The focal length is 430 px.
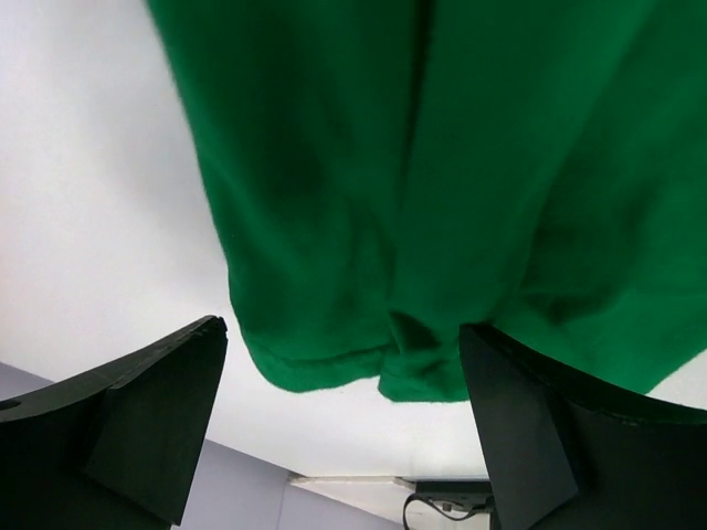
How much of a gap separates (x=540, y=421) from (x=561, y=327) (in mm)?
60

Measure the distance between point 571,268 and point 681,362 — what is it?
2.24 inches

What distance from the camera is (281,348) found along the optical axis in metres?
0.152

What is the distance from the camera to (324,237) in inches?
4.90

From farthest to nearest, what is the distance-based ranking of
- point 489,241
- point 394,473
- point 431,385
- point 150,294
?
point 394,473
point 150,294
point 431,385
point 489,241

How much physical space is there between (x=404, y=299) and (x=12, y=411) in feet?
0.326

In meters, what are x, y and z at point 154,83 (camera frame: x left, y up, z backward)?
(0.046, 0.043, -0.098)

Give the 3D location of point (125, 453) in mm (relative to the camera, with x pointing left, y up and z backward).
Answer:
(47, -37, -86)

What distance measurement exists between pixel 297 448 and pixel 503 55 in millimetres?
383

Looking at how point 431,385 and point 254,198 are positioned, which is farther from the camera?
point 431,385

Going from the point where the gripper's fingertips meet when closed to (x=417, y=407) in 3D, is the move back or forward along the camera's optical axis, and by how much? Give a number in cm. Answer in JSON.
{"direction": "forward", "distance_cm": 8.8}

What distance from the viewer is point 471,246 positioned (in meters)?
0.117

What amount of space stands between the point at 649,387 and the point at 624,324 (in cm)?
3.7

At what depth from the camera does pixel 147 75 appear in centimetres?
9.7

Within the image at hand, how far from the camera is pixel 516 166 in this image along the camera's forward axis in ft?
0.320

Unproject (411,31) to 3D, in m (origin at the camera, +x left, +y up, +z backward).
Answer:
(-0.010, 0.045, -0.081)

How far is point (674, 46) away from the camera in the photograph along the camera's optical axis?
74mm

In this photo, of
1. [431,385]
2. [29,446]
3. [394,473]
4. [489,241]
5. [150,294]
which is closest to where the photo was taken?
[29,446]

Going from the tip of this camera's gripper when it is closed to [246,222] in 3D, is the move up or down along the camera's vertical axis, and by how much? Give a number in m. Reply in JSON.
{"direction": "up", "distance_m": 0.030}

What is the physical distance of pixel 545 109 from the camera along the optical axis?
0.286 ft

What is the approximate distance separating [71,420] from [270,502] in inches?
19.53

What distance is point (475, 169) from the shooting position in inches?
3.95

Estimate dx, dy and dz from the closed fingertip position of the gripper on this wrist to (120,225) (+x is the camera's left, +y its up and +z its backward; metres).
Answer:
(0.077, 0.032, -0.002)

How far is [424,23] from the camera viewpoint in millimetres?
79

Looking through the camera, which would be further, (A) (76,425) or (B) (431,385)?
(B) (431,385)

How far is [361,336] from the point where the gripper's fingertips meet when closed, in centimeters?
1.0
